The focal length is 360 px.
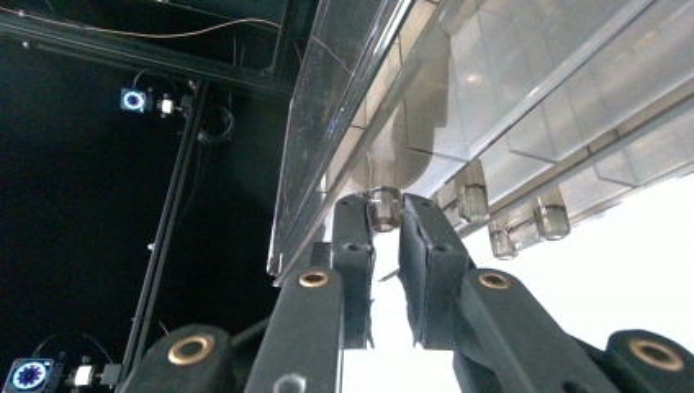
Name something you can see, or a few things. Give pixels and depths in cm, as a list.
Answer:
- top knob (385,205): 9.2 cm

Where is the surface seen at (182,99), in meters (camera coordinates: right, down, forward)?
(-0.624, -0.370, 1.347)

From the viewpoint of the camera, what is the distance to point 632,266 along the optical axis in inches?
4.70

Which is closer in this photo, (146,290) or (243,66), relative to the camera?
(146,290)

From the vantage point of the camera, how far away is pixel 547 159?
88mm

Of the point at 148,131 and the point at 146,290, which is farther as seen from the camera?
the point at 148,131

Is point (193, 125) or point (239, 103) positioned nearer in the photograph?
point (193, 125)

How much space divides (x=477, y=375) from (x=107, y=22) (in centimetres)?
162.0

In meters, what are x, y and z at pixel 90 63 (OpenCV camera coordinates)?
(-0.936, -0.488, 1.292)

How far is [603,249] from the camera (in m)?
0.130

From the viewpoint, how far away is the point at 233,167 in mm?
1326

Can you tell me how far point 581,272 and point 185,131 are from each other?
1.367 m

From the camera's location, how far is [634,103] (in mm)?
71

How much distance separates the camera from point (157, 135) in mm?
1277

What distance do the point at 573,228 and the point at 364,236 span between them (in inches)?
4.24

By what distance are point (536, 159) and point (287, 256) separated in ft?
0.439

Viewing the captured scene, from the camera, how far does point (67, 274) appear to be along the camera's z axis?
1.011 metres

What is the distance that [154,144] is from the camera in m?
1.258
